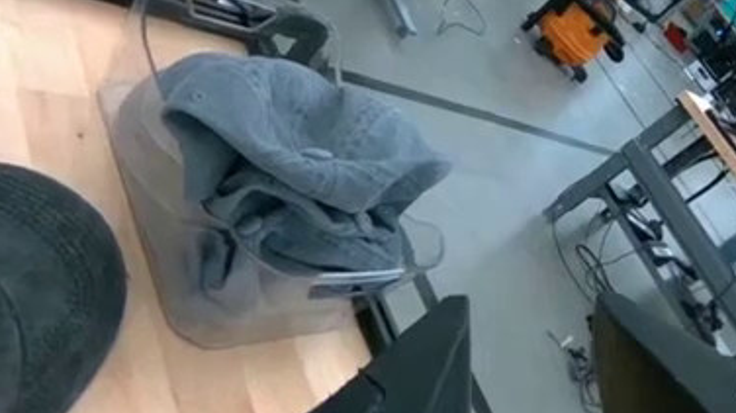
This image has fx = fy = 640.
Query: What distance is the spot at pixel (x=445, y=198) from the camera at (metres)?
Result: 2.4 m
Query: I need to know which of the spot at pixel (x=474, y=171) and the spot at pixel (x=410, y=339) is farther from the camera.
Result: The spot at pixel (x=474, y=171)
Query: Please tell me the depth of the spot at pixel (x=709, y=147) as seen from the camera. [metres]
Result: 2.5 m
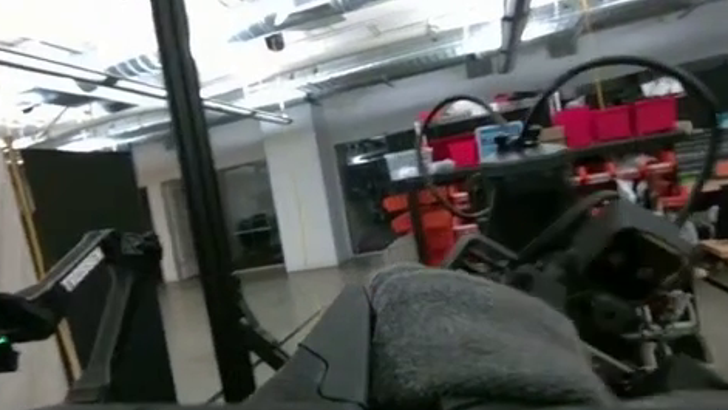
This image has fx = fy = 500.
Query: What distance is the spot at pixel (x=280, y=350) from the camera at (metres)?
Result: 0.6 m
Query: I need to know which of the spot at pixel (x=606, y=209) and the spot at pixel (x=17, y=280) is farther from the camera.
Result: The spot at pixel (x=17, y=280)
Query: Please tell me the depth of the spot at pixel (x=190, y=132) as seen from the camera. [metres]
Result: 0.6 m
